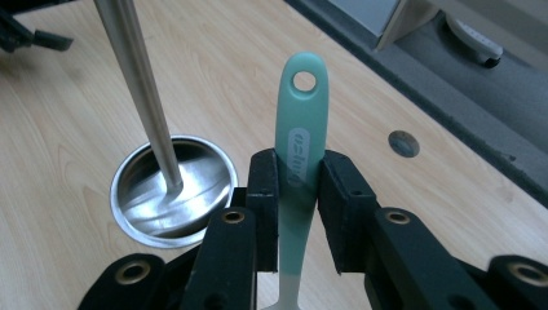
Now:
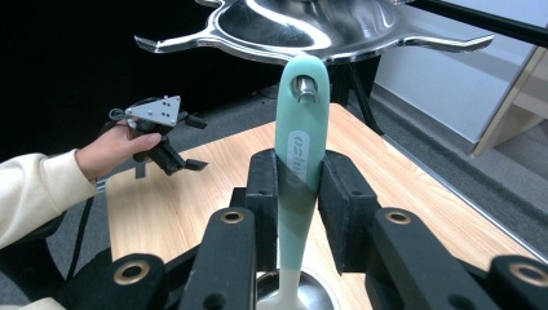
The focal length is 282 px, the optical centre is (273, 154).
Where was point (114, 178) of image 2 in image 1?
out of view
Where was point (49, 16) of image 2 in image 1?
out of view
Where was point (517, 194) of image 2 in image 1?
[408, 84]
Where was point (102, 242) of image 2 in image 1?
out of view
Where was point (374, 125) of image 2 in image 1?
hidden
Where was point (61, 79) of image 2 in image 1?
out of view
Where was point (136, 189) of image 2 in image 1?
out of view
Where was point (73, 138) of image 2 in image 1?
out of view
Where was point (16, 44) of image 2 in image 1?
out of view
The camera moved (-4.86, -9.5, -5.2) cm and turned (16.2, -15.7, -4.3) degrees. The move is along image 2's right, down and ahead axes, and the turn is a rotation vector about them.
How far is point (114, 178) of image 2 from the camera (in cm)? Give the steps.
Same point in image 1: out of view, so can't triangulate
Depth by eye ≈ 58.6 cm
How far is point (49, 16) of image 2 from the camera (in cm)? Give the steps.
Same point in image 1: out of view, so can't triangulate
Depth by eye ≈ 101.8 cm
